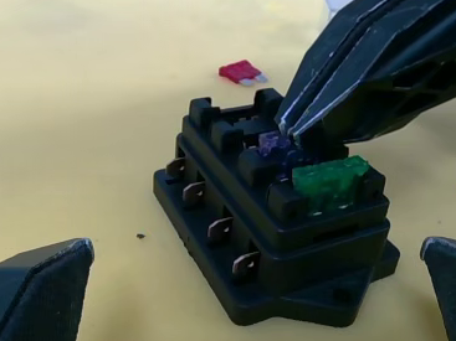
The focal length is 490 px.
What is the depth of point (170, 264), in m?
0.14
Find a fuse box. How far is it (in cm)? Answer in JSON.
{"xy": [273, 215], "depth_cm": 12.2}
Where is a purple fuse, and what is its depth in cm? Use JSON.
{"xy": [276, 146], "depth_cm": 12.9}
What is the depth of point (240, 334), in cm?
12.6
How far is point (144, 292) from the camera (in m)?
0.14
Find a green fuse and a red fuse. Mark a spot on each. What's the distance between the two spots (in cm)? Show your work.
Green fuse: pixel (331, 180), depth ≈ 11.7 cm
Red fuse: pixel (240, 71), depth ≈ 25.2 cm
Difference in the image plane ≈ 6.6 cm
Depth difference = 25.2 - 11.7 = 13.5 cm
Distance = sqrt(difference in the image plane^2 + depth difference^2) = sqrt(6.6^2 + 13.5^2) = 15.0 cm
